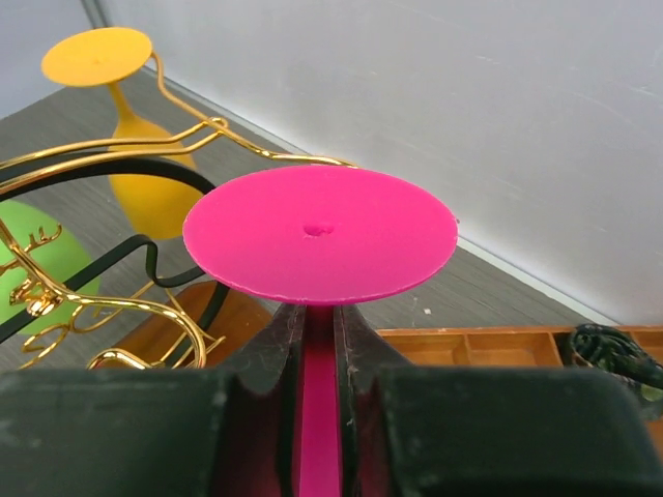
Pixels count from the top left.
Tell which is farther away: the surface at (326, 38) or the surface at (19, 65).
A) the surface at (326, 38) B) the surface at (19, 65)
B

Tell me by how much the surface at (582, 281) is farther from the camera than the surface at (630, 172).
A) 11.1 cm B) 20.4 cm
A

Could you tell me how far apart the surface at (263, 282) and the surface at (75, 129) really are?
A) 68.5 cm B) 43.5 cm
A

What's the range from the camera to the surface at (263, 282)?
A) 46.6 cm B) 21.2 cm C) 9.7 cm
C

